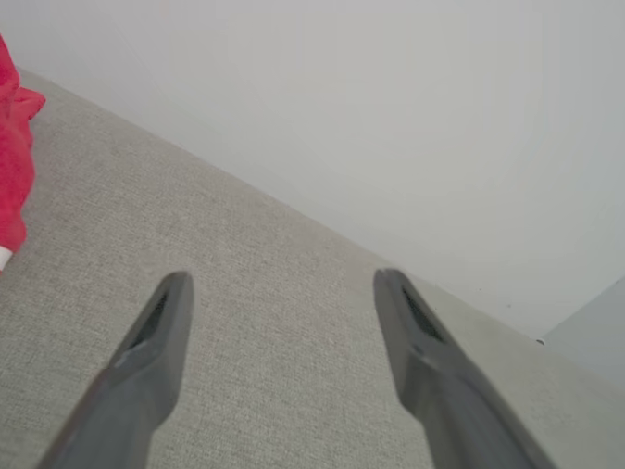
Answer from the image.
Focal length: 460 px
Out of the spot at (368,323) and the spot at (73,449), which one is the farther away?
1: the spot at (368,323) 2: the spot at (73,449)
1
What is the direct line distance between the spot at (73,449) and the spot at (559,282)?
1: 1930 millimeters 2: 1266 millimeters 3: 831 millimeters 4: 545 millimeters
3
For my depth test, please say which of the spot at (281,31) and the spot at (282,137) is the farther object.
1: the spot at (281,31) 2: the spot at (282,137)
2
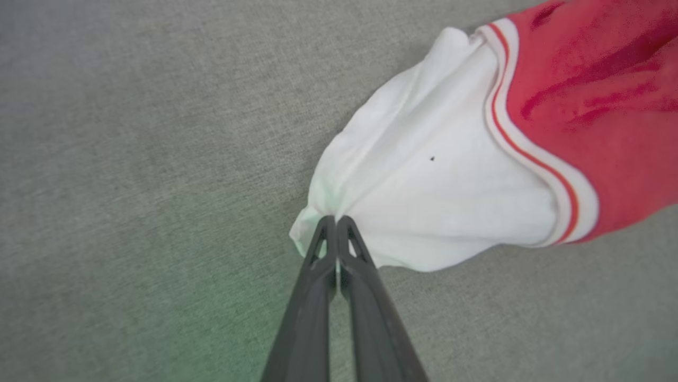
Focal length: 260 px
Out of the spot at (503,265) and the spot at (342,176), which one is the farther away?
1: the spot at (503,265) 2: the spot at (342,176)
1
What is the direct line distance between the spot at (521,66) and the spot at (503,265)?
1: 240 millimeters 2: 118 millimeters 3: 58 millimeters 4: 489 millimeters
2
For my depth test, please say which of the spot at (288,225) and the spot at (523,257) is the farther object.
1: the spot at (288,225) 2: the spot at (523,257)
2
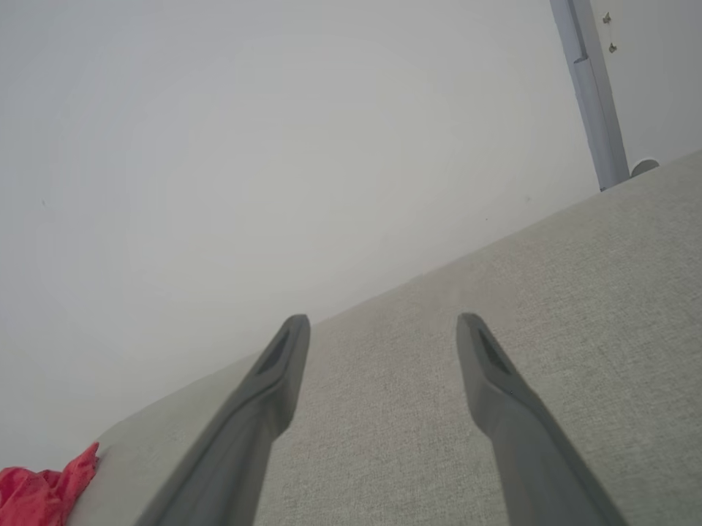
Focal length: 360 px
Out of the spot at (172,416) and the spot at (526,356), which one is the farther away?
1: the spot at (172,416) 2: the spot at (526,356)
1
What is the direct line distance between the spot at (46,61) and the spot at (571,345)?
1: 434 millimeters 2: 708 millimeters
2
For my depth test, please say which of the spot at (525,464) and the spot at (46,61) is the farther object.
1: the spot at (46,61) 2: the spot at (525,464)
1
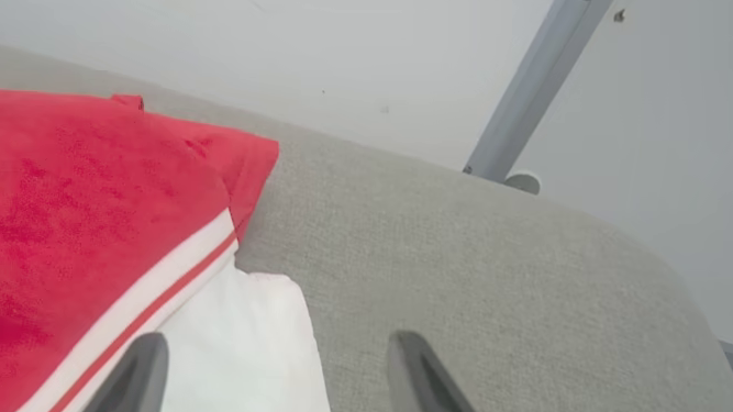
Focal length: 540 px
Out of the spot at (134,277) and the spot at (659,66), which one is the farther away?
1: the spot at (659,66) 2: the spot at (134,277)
1
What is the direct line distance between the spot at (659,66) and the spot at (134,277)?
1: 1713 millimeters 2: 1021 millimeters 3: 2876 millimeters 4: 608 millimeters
4
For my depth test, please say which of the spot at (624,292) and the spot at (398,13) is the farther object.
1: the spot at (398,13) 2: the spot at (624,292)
1
